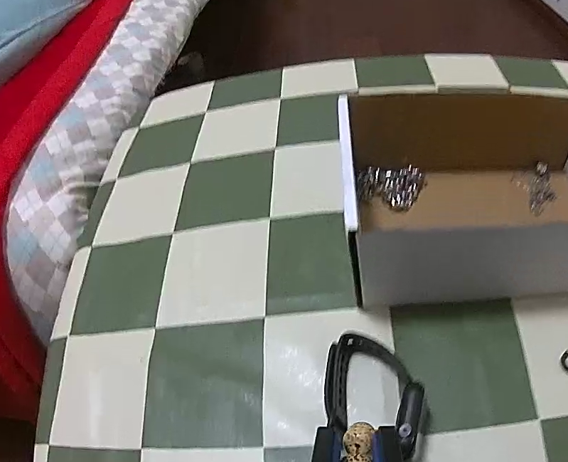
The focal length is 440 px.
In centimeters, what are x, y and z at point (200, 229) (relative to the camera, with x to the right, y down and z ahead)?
(-6.1, -0.2, 31.5)

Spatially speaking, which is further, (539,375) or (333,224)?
(333,224)

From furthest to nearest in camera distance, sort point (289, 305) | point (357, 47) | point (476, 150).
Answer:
point (357, 47)
point (476, 150)
point (289, 305)

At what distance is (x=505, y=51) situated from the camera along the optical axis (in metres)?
1.25

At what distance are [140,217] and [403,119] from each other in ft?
0.69

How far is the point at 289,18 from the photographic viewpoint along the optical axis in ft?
5.32

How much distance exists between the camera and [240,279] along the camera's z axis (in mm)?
278

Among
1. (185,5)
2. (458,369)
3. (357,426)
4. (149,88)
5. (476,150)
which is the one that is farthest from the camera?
(185,5)

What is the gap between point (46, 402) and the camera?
0.818 ft

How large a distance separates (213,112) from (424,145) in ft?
0.71

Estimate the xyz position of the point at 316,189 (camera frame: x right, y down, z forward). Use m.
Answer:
(0.023, -0.031, 0.318)

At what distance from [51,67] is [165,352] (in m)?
0.50

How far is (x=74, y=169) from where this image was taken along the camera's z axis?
421 mm

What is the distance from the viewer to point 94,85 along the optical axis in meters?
0.52

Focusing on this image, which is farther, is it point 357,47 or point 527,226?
point 357,47

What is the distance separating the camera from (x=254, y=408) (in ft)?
0.72

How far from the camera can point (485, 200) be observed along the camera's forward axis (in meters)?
0.28

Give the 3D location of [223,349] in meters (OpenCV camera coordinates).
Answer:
(-0.036, 0.068, 0.248)

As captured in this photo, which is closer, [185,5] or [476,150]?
[476,150]

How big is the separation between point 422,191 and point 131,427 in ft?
0.80

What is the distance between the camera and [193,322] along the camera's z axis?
0.869 feet

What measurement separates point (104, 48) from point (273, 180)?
0.44m

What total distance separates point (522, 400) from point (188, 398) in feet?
0.61
